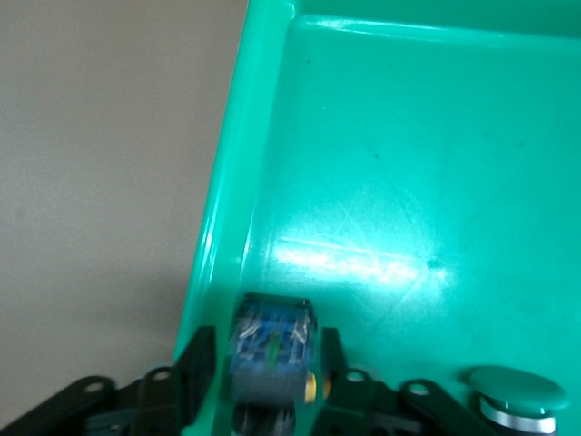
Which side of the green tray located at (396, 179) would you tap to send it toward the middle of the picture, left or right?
right
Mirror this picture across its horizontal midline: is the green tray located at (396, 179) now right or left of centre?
right
